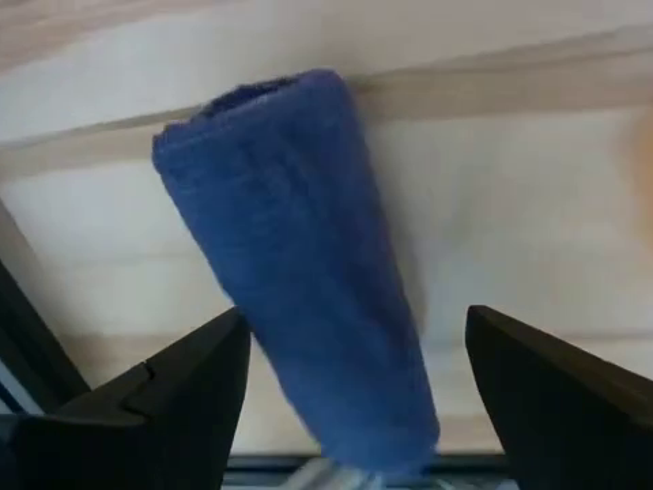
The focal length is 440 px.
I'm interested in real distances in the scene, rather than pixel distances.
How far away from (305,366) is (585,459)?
2.21 inches

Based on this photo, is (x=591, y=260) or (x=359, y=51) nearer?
(x=359, y=51)

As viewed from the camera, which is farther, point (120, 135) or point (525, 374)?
point (120, 135)

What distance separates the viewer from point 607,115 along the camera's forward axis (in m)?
0.10

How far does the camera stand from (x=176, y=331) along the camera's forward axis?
0.500 feet

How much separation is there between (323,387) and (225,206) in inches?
1.99

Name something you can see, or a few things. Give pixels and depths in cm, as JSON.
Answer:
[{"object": "blue cylinder", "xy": [295, 259], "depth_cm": 8.6}]

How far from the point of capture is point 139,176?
11.7cm

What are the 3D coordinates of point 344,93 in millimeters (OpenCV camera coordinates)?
(3, -28, 83)

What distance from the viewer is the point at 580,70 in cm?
9.1

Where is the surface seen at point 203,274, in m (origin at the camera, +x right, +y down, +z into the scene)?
(-0.038, 0.009, 0.135)

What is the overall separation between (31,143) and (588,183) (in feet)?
0.46

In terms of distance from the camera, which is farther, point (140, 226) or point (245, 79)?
point (140, 226)

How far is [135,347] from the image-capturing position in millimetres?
161

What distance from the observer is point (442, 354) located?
0.14m

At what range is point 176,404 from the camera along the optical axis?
63mm

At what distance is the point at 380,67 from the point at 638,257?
8.4 cm

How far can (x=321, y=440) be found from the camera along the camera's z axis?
0.12 metres
